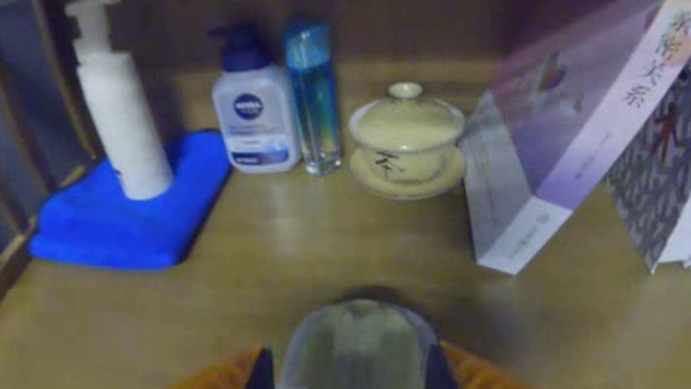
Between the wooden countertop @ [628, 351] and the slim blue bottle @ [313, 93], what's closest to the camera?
The wooden countertop is in front.
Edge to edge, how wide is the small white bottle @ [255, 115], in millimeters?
Approximately 62mm.
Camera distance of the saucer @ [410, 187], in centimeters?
I'd say 33.2cm.
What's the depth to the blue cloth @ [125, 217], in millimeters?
Roughly 312mm from the viewpoint.
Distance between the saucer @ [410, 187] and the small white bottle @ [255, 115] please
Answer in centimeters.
The distance is about 13.2cm.
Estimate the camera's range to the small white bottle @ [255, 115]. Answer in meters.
It's roughly 0.353m from the lens.
